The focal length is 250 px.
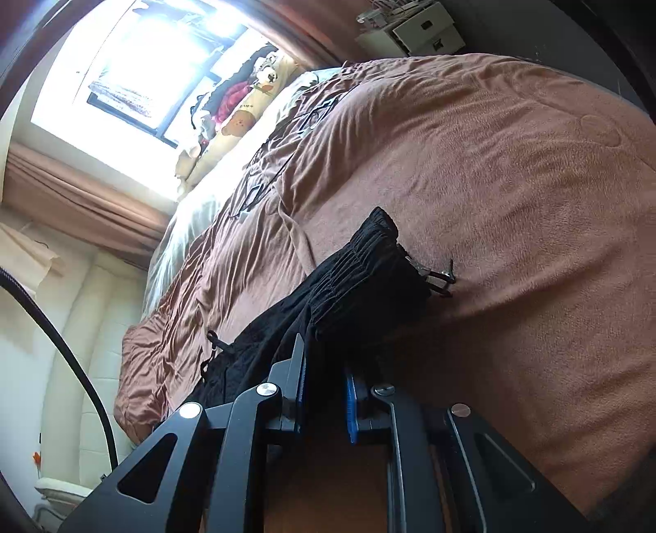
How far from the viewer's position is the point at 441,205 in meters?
0.238

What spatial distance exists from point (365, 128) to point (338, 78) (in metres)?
0.367

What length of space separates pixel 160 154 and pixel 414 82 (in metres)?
2.403

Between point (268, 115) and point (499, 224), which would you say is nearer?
point (499, 224)

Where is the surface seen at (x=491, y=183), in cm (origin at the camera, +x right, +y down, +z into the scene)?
(15.8, -9.3, 19.8)

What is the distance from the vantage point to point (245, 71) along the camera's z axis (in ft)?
3.863

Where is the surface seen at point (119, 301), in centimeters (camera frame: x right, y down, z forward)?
(-142.7, 13.9, 137.4)

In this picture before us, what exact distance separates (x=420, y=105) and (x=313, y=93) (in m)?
0.513

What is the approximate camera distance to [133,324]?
132.5 centimetres

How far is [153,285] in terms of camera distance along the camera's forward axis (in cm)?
119.8

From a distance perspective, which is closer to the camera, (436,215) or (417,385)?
(417,385)

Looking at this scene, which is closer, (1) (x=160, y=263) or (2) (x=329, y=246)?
(2) (x=329, y=246)

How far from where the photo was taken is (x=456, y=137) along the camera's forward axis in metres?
0.252

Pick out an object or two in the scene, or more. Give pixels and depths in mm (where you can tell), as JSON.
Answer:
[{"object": "blanket", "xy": [492, 184], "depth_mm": 197}, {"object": "pants", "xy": [262, 349]}, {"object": "white cabinet", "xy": [414, 30]}]

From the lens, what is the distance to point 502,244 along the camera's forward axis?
175 mm

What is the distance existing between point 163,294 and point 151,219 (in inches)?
28.34

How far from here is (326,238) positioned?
0.369 metres

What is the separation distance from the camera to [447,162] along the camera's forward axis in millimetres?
252
